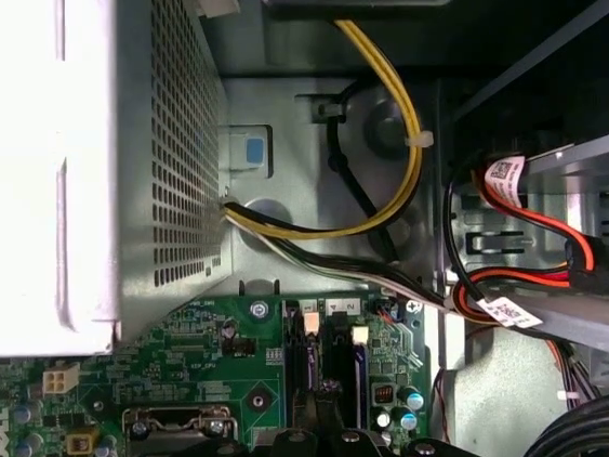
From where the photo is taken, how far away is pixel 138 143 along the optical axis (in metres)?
0.072

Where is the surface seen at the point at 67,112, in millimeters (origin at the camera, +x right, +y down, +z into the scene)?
(-34, -17, 61)

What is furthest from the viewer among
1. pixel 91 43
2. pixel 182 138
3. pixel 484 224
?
pixel 484 224

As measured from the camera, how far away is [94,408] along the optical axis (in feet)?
0.639

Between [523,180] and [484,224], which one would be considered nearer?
[523,180]

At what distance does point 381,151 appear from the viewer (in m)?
0.220

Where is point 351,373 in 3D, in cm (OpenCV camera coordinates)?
(2.1, 6.5, 19.1)

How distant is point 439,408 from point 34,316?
8.11 inches

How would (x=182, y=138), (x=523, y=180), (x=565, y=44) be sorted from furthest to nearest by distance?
(x=523, y=180)
(x=565, y=44)
(x=182, y=138)

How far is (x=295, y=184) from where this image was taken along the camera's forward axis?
0.217 m

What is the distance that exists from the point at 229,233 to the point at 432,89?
124mm

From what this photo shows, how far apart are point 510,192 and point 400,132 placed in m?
0.082

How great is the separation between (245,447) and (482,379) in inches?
6.43

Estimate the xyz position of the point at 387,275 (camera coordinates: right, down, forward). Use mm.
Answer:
(39, 22, 201)

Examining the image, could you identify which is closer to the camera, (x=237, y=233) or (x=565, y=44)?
(x=565, y=44)

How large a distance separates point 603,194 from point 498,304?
0.132 meters

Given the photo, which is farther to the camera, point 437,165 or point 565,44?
point 437,165

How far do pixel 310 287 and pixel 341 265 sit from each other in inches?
0.84

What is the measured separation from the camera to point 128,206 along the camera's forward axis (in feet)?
0.217

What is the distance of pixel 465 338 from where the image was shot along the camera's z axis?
220mm

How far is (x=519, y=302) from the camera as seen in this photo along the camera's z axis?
0.138m

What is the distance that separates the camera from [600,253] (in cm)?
13.7

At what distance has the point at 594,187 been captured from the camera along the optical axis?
0.656ft
